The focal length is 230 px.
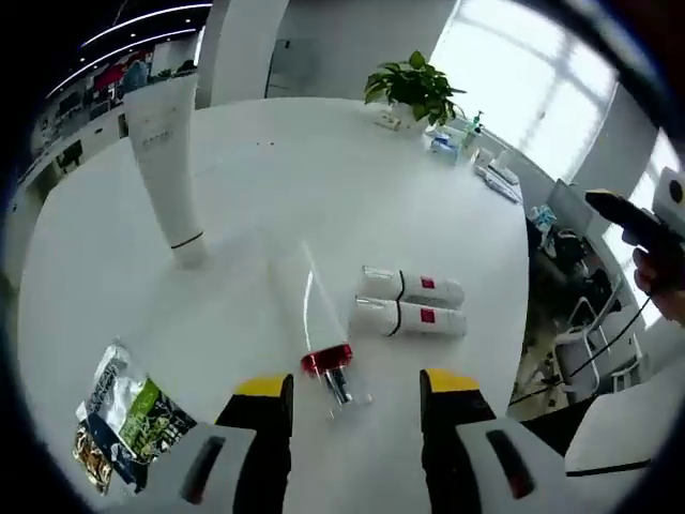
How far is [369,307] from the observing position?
0.655 feet

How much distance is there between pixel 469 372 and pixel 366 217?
24.4 centimetres

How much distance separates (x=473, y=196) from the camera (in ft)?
1.740

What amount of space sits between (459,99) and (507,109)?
1.547ft

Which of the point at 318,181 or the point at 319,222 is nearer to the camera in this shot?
the point at 319,222

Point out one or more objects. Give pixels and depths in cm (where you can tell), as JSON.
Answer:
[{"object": "potted plant", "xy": [414, 87], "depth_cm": 60.6}, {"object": "crumpled snack packet", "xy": [122, 419]}, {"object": "tall white tube", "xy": [173, 171], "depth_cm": 12.4}, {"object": "red collar", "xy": [326, 359], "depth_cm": 14.8}]

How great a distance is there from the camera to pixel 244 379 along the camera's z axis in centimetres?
15.2

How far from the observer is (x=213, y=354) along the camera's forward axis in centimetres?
15.5

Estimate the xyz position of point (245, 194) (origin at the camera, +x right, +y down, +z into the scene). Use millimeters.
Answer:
(-156, -112, 290)

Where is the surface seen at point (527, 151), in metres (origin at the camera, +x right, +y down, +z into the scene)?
(1.589, -1.094, 1.376)

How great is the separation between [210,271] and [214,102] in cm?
258.7

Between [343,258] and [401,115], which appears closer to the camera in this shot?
[343,258]

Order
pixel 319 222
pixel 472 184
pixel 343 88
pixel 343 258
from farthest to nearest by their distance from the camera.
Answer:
1. pixel 343 88
2. pixel 472 184
3. pixel 319 222
4. pixel 343 258

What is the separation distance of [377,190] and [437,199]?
142mm

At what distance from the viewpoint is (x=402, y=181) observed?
17.32 inches

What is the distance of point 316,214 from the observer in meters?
0.297

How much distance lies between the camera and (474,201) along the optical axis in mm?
504

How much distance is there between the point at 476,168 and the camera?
0.723 m
